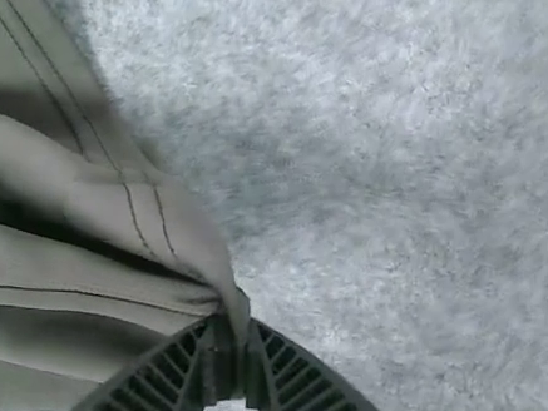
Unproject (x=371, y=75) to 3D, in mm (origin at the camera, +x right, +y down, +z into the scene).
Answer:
(39, -52, 231)

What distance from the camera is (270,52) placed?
227 mm

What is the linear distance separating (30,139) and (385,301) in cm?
14.8

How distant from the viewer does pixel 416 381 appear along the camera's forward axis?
9.36 inches

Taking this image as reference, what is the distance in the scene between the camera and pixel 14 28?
20.1 centimetres

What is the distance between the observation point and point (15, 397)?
0.667ft

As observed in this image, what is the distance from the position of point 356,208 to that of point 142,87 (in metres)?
0.098

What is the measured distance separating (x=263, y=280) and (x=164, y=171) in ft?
0.194

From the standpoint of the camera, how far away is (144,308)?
0.607 feet

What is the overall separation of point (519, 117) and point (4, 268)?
0.204 m

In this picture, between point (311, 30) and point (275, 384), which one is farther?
point (311, 30)

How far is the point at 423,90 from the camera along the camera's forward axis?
23.3 centimetres

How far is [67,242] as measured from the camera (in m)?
0.189

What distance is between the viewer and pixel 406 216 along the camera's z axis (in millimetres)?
235

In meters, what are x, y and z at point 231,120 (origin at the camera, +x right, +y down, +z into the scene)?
(-0.017, -0.033, 0.226)

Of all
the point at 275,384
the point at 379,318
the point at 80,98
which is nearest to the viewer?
the point at 275,384

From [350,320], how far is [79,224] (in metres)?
0.116

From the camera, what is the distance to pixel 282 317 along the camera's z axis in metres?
0.232

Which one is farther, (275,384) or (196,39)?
(196,39)

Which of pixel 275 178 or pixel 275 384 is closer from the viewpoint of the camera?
pixel 275 384

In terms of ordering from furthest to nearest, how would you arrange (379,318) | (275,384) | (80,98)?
(379,318), (80,98), (275,384)

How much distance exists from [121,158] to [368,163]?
0.098 metres

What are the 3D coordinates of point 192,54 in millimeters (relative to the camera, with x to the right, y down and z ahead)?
(-32, -58, 224)
